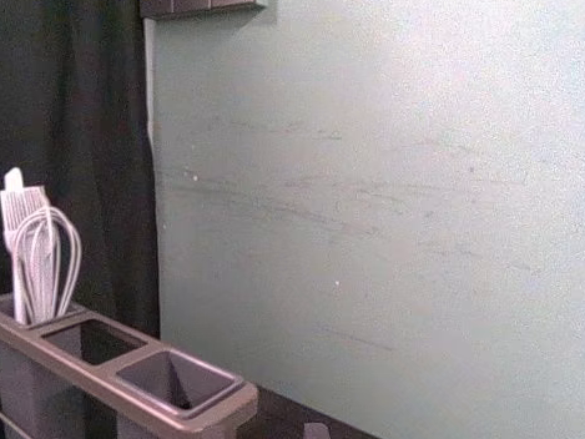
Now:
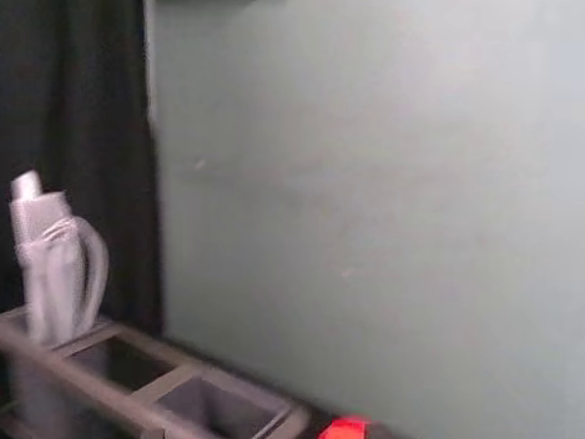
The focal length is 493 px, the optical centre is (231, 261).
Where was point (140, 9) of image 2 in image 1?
[140, 34]
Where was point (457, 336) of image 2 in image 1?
[441, 346]
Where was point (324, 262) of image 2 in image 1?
[313, 274]
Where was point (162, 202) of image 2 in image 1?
[159, 216]
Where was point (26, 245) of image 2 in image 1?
[9, 232]
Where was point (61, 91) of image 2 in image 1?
[63, 108]
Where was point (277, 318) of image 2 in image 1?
[268, 330]
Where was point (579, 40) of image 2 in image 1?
[547, 59]
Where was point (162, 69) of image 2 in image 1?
[161, 88]
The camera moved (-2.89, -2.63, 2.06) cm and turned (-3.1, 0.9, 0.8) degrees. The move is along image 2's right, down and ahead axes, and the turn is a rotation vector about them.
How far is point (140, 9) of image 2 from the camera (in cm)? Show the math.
Same point in image 1: (140, 34)
Lens distortion: small
Without the rotation = (140, 34) rotated by (3.1, -0.9, -0.8) degrees = (126, 1)
Parallax in x = 126 - 140 = -14 px
Pixels from centre = 126 - 231 = -105 px
Depth = (focal length * move right - pixels from centre * move ahead) / parallax = (493 * (-2.89) - (-105) * 2.06) / (-14) = (-1424.77 - (-216.3)) / (-14) = -1208.47 / (-14) = 86.3 cm
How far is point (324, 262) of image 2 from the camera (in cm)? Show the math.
Same point in image 1: (313, 274)
Lens distortion: small
Without the rotation = (313, 274) rotated by (3.1, -0.9, -0.8) degrees = (305, 246)
Parallax in x = 305 - 324 = -19 px
Pixels from centre = 305 - 231 = 74 px
Depth = (focal length * move right - pixels from centre * move ahead) / parallax = (493 * (-2.89) - 74 * 2.06) / (-19) = (-1424.77 - 152.44) / (-19) = -1577.21 / (-19) = 83.0 cm
